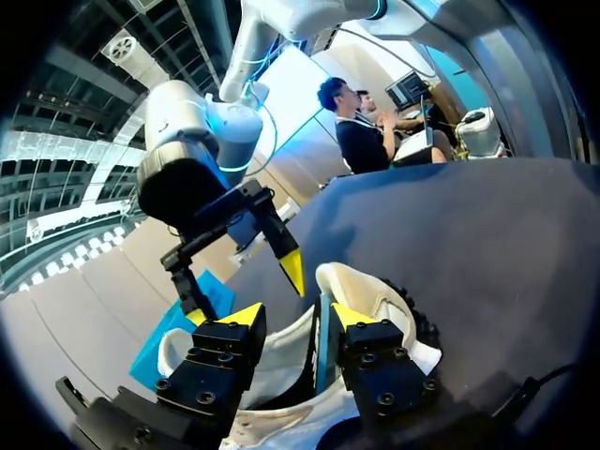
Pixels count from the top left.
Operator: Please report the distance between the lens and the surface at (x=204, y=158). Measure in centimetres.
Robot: 14.5 centimetres
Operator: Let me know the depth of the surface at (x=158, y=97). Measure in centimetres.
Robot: 19.0 centimetres
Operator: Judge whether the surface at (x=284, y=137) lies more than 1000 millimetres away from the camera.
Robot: yes
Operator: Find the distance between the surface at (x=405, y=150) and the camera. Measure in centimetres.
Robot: 101.3 centimetres
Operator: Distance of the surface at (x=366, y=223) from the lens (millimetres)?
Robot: 394 millimetres
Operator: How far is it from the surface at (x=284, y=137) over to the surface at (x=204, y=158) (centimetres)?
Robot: 187.4 centimetres
